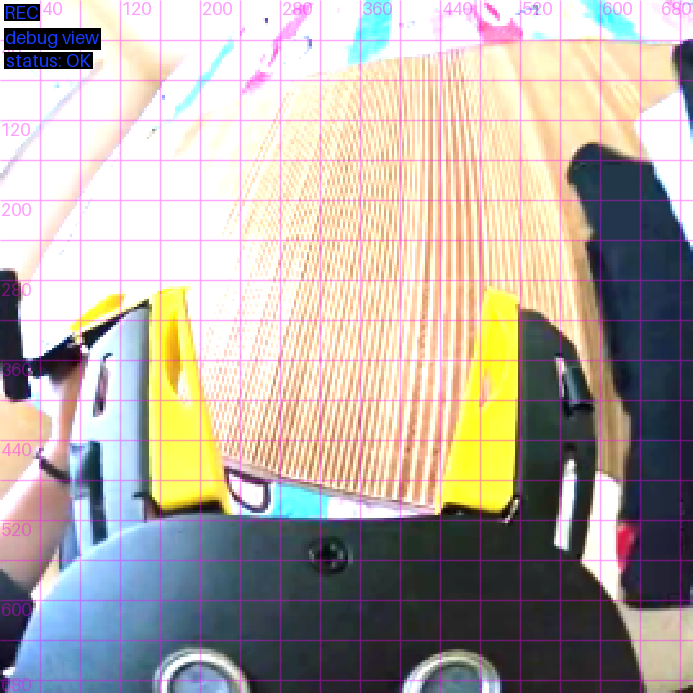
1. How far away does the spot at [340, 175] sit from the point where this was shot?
Around 63.1 cm.
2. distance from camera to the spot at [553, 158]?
Its depth is about 48.1 cm.
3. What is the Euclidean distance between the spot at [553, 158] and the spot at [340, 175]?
roughly 41.4 cm
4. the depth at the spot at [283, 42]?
The camera is 103.7 cm from the spot at [283, 42].
